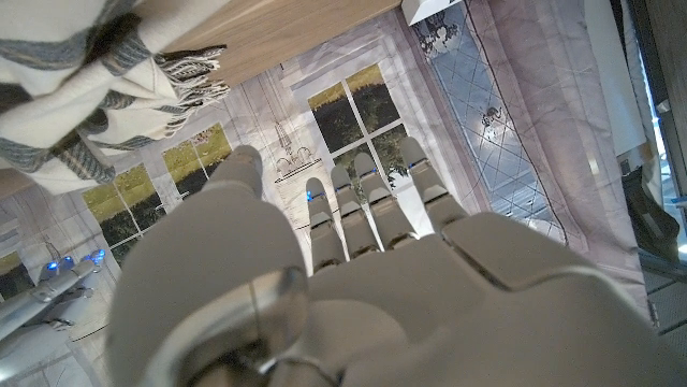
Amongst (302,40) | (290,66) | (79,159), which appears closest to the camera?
(79,159)

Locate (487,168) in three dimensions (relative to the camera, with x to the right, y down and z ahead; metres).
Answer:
(0.322, -0.061, 0.514)

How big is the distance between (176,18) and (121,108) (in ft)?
0.608

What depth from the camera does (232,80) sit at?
474 millimetres

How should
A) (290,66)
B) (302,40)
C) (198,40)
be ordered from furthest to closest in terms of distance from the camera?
1. (290,66)
2. (302,40)
3. (198,40)

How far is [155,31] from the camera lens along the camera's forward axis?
7.92 inches

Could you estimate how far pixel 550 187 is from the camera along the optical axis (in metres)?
0.516

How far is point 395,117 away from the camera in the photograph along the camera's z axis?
51.3cm

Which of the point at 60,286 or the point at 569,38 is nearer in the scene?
the point at 60,286

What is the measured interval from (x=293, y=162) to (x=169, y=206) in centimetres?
29.4

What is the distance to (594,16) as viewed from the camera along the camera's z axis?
0.477m

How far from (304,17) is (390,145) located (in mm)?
267

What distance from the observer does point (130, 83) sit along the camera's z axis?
0.979 feet

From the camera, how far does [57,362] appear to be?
56.2cm

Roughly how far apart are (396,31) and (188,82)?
1.366 feet

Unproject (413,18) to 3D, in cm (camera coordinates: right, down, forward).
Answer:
(15.1, -33.2, 47.9)

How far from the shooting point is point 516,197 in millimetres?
515

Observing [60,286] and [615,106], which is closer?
[60,286]

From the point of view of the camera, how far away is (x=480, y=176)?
514 millimetres

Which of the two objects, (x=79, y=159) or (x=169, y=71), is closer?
(x=79, y=159)

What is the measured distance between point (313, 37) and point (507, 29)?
0.404 metres

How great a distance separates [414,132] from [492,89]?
190mm

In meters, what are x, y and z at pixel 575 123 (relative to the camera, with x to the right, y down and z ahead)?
(0.493, -0.145, 0.495)
